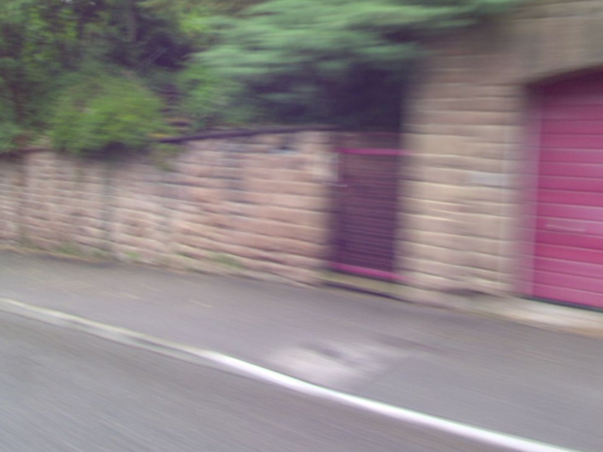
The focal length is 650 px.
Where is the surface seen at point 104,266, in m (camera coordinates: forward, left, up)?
(9.23, 2.86, -0.57)

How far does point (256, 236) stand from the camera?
8205 millimetres

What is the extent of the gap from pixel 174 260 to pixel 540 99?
517 centimetres

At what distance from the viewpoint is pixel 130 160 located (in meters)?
9.74

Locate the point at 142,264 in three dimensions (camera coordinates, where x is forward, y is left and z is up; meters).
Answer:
(9.44, 2.36, -0.56)

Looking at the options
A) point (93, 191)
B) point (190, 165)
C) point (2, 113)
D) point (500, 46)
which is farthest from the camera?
point (2, 113)

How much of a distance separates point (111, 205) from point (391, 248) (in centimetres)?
439

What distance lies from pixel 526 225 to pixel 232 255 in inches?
142

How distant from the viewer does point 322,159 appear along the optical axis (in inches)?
296

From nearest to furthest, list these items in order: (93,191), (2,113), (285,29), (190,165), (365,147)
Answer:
1. (285,29)
2. (365,147)
3. (190,165)
4. (93,191)
5. (2,113)

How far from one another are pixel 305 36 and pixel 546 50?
239 cm

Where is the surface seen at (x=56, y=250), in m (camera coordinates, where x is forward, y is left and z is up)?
(10.89, 4.24, -0.43)

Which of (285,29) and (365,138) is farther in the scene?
(365,138)

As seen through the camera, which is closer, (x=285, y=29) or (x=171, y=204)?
(x=285, y=29)

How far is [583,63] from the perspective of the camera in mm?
6336

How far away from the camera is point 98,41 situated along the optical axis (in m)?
15.3

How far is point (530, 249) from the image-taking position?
6.80 m

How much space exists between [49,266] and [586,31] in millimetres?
7530

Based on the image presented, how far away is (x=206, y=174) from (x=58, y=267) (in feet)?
8.75

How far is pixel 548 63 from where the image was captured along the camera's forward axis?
618 centimetres

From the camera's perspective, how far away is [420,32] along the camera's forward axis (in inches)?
266

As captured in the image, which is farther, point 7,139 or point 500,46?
point 7,139

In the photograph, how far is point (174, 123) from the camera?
981 cm
